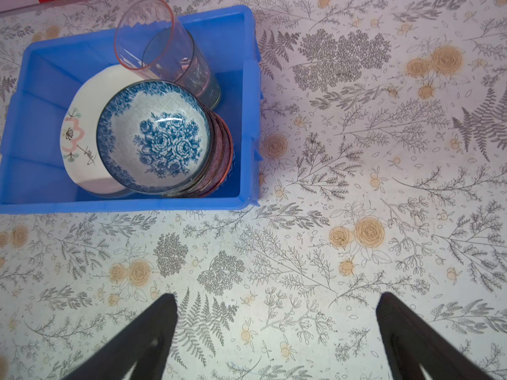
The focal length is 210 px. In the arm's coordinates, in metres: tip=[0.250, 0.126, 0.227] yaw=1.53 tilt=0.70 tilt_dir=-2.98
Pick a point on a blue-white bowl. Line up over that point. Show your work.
Blue-white bowl: at (152, 125)
Going straight down, the gripper lands at: (301, 257)
Gap right in the picture ≈ -0.175 m
Gap up in the picture ≈ 0.156 m
Picture right, in the arm's axes = (cos(yaw), sin(yaw)) = (cos(1.53), sin(1.53)) = (0.041, 0.999)
Picture up, in the arm's axes = (-sin(yaw), cos(yaw)) = (-0.999, 0.041)
Move = gap right × picture right + gap up × picture up = -0.175 × (0.041, 0.999) + 0.156 × (-0.999, 0.041) = (-0.163, -0.168) m
Goal = tip + move = (0.250, 0.126) + (-0.163, -0.168) = (0.087, -0.042) m
Length of the move = √((-0.163)² + (-0.168)²) = 0.234 m
Lined up already (within 0.02 m)? 0.234 ≥ 0.02, so no
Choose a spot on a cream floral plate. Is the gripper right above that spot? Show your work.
Cream floral plate: at (85, 168)
Going straight down, the gripper lands at: (301, 257)
Gap right in the picture ≈ -0.345 m
Gap up in the picture ≈ 0.132 m
Picture right, in the arm's axes = (cos(yaw), sin(yaw)) = (cos(1.53), sin(1.53)) = (0.041, 0.999)
Picture up, in the arm's axes = (-sin(yaw), cos(yaw)) = (-0.999, 0.041)
Move = gap right × picture right + gap up × picture up = -0.345 × (0.041, 0.999) + 0.132 × (-0.999, 0.041) = (-0.146, -0.339) m
Goal = tip + move = (0.250, 0.126) + (-0.146, -0.339) = (0.104, -0.213) m
Length of the move = √((-0.146)² + (-0.339)²) = 0.369 m
Lined up (within 0.02 m)? 0.369 ≥ 0.02, so no
